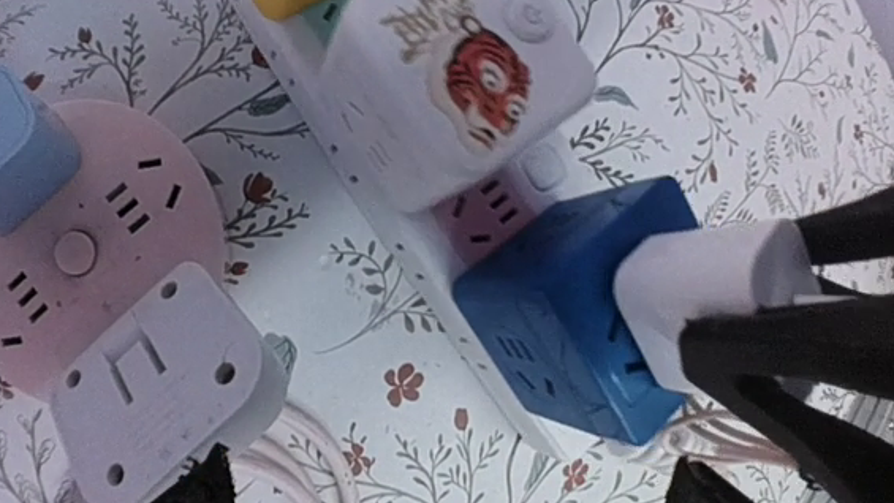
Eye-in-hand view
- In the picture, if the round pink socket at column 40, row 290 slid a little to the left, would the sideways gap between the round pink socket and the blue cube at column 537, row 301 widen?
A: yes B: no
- A: yes
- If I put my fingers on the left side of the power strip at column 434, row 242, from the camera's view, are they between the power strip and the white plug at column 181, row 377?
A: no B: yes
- B: yes
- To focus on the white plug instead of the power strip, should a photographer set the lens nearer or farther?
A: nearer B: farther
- A: nearer
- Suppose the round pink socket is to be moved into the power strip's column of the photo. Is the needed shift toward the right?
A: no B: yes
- B: yes
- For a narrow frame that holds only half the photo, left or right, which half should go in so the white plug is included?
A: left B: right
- A: left
